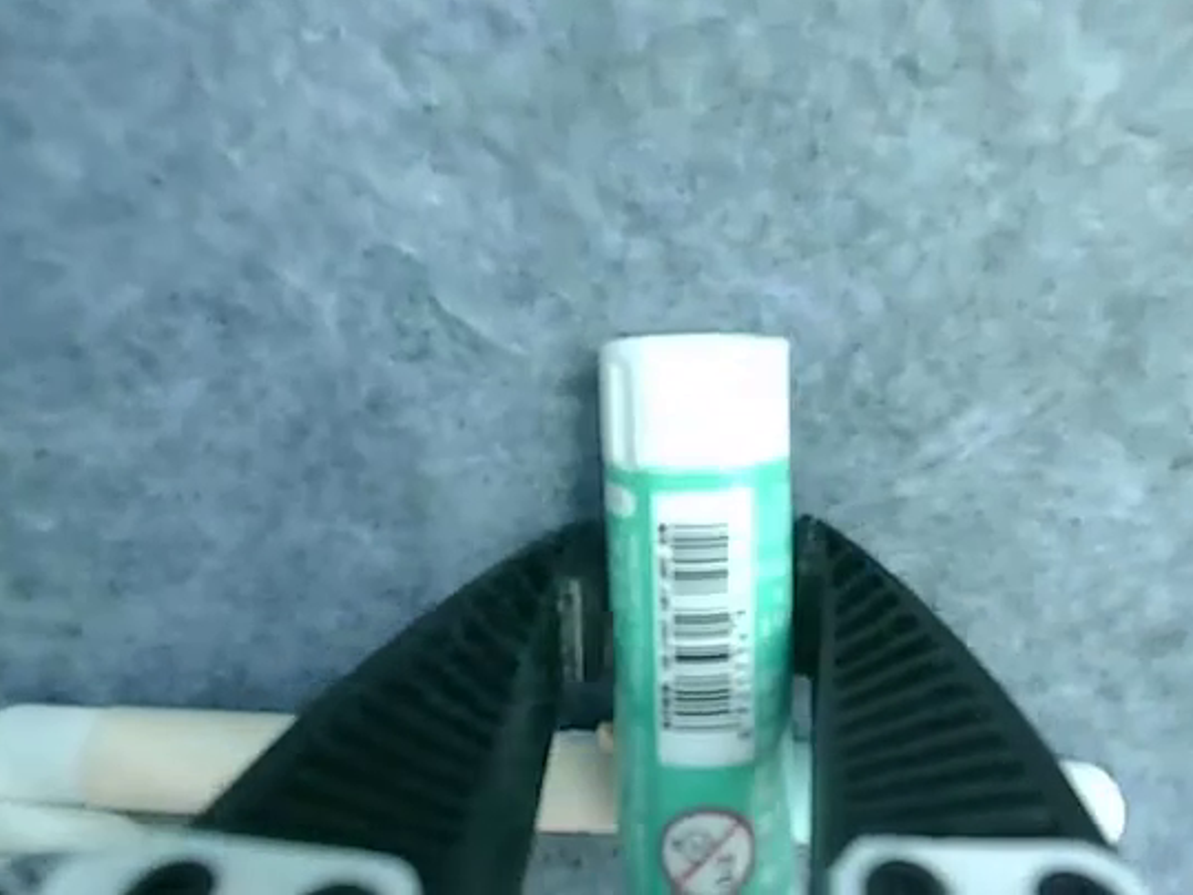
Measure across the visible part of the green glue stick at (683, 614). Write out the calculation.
Real span ≈ 1.8 cm
Edges: (613, 616), (790, 613)
Apparent span = √((790 − 613)² + (616 − 613)²) = 177 px
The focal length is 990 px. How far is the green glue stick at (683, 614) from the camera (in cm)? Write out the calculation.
Distance from the camera = focal length × real span / apparent span = 990 × 1.8 / 177 = 10.1 cm
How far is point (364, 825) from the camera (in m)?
0.08
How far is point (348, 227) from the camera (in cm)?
10.8
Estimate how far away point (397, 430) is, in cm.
11.5
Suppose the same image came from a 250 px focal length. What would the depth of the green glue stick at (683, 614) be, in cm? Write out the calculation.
Distance from the camera = focal length × real span / apparent span = 250 × 1.8 / 177 = 2.5 cm
